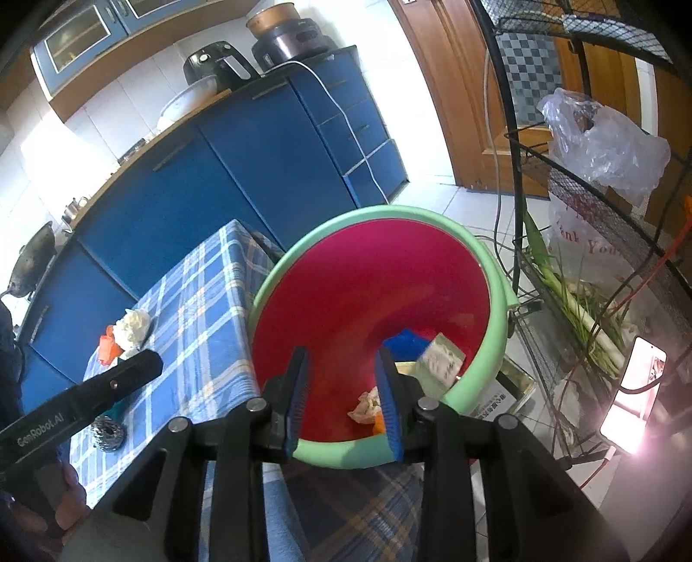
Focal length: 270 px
### So is the green carton seen at (441, 361) further from the camera than 20 cm, would you say? True or false?
true

### Estimate the distance between the camera and the tabletop seen at (195, 311).
approximately 27.6 cm

### Check the photo: how much farther is point (249, 105) than point (356, 461)?
approximately 53.8 cm

